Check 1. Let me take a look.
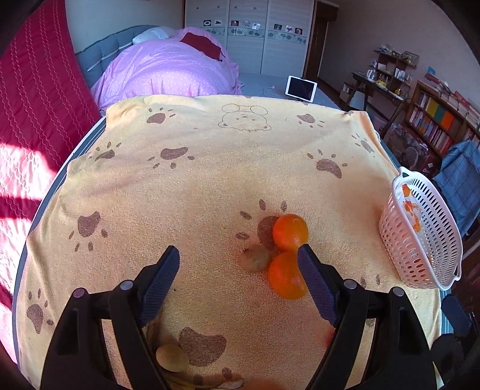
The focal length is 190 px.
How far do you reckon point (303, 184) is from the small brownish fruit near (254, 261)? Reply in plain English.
Approximately 132 millimeters.
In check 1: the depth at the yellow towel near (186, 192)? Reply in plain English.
Roughly 217 millimeters.
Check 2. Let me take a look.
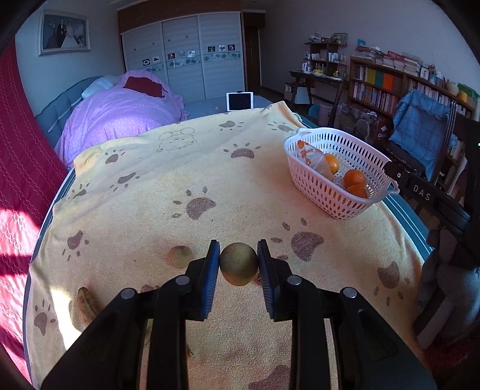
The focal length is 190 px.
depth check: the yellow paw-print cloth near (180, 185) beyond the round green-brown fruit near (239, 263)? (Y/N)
Y
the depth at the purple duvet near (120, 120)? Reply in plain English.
Around 807 millimeters.
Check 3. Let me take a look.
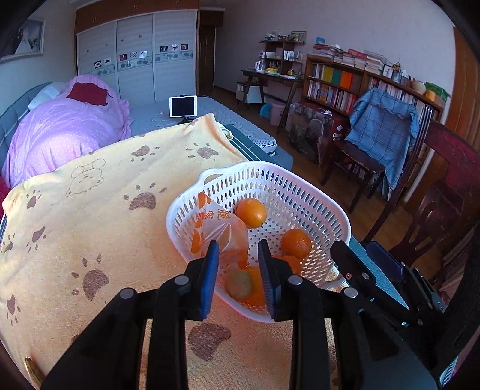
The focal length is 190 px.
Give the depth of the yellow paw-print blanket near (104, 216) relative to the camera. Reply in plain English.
232 millimeters, roughly.
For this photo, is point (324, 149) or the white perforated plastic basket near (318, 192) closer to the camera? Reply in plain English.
I'd say the white perforated plastic basket near (318, 192).
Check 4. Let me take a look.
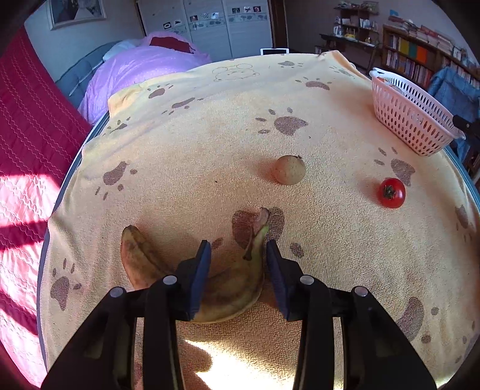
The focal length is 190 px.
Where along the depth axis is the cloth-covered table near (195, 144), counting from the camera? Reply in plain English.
About 207 millimeters from the camera.
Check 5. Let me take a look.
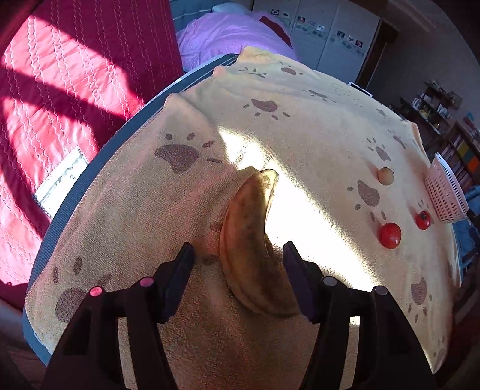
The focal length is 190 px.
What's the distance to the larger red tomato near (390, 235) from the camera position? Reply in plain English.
144 millimeters from the camera.
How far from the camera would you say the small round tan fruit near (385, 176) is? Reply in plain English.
201 millimeters, roughly.
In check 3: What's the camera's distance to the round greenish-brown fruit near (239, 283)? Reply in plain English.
Maybe 153 millimeters.
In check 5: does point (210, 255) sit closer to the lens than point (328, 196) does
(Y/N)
Y
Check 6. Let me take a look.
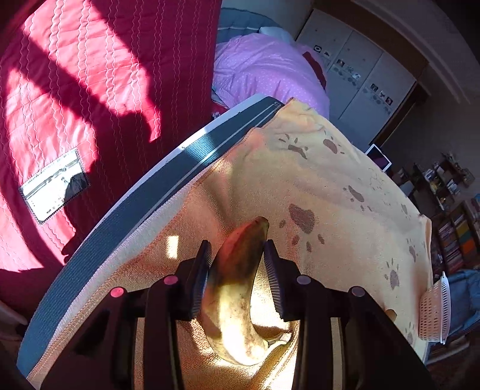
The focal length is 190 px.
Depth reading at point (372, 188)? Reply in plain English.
Point (372, 188) sits about 346 millimeters away.
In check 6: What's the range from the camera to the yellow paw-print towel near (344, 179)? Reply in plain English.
Close to 310 millimeters.
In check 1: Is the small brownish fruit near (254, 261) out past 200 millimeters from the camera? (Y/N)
N
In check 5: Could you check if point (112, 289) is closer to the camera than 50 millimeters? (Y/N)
N
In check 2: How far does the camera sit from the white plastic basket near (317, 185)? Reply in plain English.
213 millimeters.
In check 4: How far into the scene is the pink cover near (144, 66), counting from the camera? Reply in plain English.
Roughly 739 millimeters.
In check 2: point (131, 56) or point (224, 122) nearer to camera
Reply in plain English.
Point (224, 122), I think.
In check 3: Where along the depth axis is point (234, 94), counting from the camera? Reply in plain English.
That's 3843 millimeters.
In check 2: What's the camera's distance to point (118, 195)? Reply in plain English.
Point (118, 195) sits about 282 millimeters away.
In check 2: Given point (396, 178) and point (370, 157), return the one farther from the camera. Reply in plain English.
Point (370, 157) is the more distant one.
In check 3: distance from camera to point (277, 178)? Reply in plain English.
245 millimeters or so.
